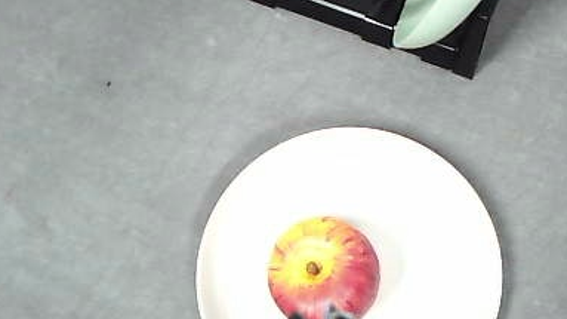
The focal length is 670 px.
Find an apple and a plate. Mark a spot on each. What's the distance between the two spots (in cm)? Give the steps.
Apple: at (323, 263), depth: about 40.7 cm
Plate: at (425, 221), depth: about 47.2 cm
Gap across the image: about 7.6 cm
Depth gap = 47.2 - 40.7 = 6.5 cm
Distance = sqrt(gap across the image^2 + depth gap^2) = sqrt(7.6^2 + 6.5^2) = 10.0 cm
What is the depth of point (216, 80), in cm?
51.8
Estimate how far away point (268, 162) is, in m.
0.469
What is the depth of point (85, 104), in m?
0.520
